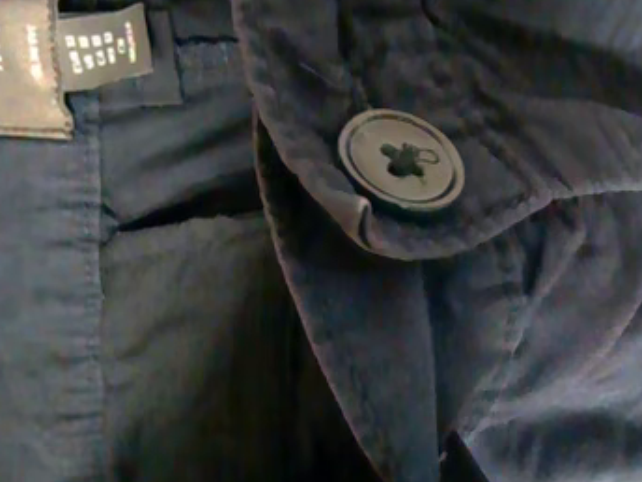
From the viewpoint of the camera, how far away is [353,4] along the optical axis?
0.150 meters

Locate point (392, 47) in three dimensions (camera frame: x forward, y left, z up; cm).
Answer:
(15.2, -1.8, 4.9)

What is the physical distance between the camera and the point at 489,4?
0.154 meters

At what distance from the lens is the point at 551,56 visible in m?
0.156

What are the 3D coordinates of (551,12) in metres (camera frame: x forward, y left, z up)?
(0.154, -0.061, 0.061)

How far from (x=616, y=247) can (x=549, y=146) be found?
0.115 ft

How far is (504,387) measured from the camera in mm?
157

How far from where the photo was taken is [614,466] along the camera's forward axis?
6.71 inches

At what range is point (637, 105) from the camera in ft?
0.513

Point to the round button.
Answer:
[398,161]

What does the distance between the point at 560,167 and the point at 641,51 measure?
0.042m

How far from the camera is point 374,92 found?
15.1 cm

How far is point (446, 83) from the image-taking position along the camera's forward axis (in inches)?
6.06

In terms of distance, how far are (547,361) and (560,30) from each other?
0.089 metres

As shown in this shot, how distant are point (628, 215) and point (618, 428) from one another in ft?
0.216
